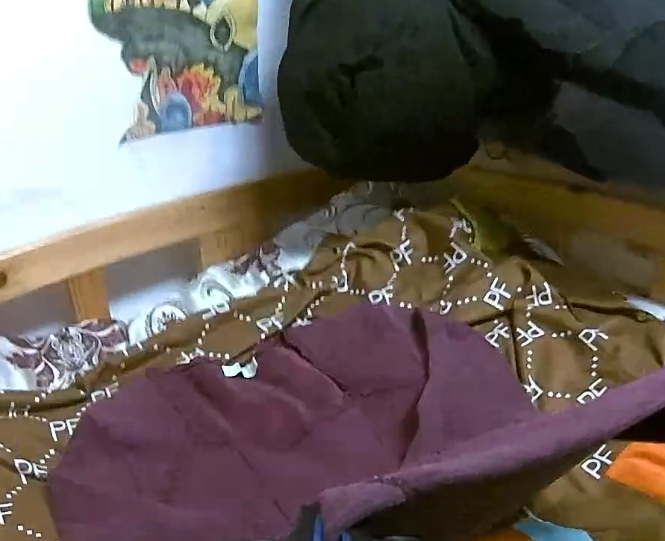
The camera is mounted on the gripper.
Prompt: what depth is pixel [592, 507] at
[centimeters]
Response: Approximately 38.6 cm.

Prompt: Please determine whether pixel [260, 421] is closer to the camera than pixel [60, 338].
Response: Yes.

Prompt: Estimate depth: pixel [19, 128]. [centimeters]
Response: Approximately 66.4 cm.

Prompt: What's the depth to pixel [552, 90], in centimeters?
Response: Approximately 62.7 cm.

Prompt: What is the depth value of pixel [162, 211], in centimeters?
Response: Approximately 75.1 cm.

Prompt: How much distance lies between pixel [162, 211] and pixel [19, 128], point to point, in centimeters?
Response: Approximately 24.4 cm.

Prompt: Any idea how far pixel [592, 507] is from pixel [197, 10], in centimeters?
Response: Approximately 83.6 cm.

